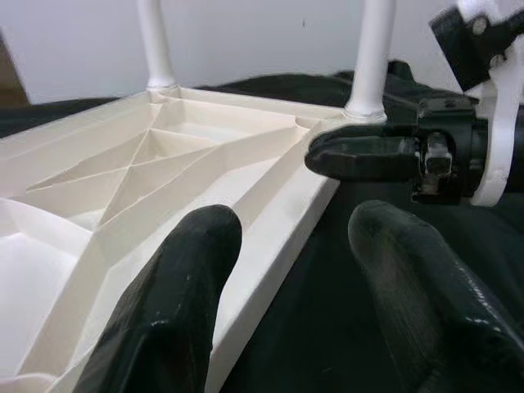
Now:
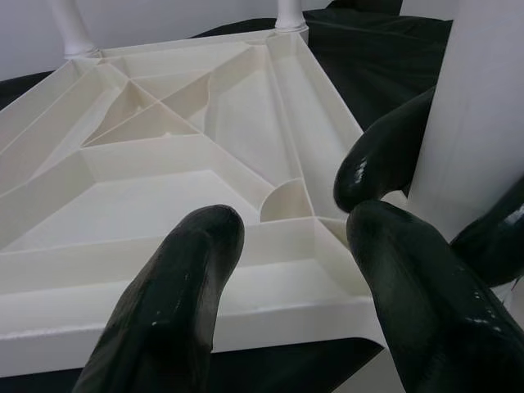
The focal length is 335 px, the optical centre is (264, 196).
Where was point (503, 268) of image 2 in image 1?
on the gripper
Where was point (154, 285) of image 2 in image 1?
on the gripper
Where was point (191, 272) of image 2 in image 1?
on the gripper
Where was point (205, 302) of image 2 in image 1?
on the gripper
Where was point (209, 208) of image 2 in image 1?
on the gripper
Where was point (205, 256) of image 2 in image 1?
on the gripper
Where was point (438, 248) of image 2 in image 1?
on the gripper
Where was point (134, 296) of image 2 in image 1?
on the gripper
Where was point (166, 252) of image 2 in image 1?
on the gripper
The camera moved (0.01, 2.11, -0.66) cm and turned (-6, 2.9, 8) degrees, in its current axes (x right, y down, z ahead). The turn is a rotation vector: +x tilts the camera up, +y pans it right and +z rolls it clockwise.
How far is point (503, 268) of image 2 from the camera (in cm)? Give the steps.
Same point in image 1: it moves with the camera, so can't triangulate
Estimated depth ~ 7.8 cm
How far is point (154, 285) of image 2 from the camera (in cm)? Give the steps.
Same point in image 1: it moves with the camera, so can't triangulate
Estimated depth ~ 6.2 cm
